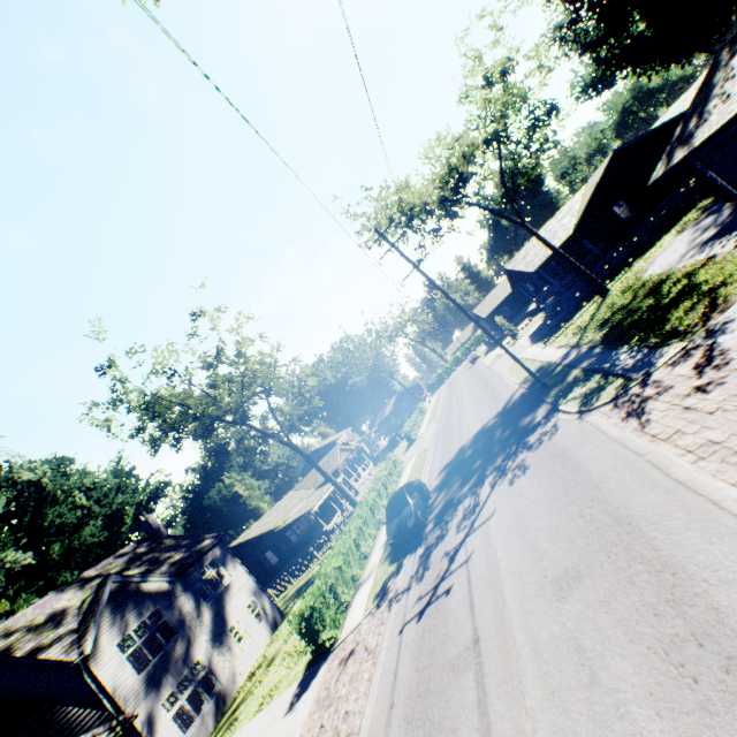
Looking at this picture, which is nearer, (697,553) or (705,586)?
(705,586)

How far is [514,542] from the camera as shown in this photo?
9859 millimetres

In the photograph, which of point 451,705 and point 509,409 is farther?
point 509,409

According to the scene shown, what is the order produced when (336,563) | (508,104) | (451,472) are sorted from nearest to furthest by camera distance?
(336,563)
(451,472)
(508,104)

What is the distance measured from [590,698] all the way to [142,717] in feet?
67.6

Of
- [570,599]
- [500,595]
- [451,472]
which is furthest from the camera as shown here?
[451,472]

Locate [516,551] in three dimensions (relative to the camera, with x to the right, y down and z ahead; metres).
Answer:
(3.81, 4.70, 9.48)

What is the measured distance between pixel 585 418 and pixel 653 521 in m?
6.05

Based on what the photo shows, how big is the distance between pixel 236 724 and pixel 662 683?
1867 centimetres

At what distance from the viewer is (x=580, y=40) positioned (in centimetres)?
3409

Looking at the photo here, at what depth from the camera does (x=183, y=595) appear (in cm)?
2178

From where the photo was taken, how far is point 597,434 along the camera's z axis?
1088 cm

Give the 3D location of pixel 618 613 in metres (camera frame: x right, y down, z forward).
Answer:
(3.99, 3.89, 5.86)

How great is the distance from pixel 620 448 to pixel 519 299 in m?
54.1

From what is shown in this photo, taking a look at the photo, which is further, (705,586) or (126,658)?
(126,658)

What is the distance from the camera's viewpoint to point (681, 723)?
4188 mm

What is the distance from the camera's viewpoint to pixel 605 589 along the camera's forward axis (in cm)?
643

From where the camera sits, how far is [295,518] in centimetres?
3762

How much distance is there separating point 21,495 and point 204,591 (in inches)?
1547

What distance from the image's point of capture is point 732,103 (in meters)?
14.3

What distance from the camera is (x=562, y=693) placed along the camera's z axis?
5566 mm

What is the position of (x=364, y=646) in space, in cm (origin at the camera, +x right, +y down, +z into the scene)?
(-13, 906, 1200)

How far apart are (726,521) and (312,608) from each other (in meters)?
13.8
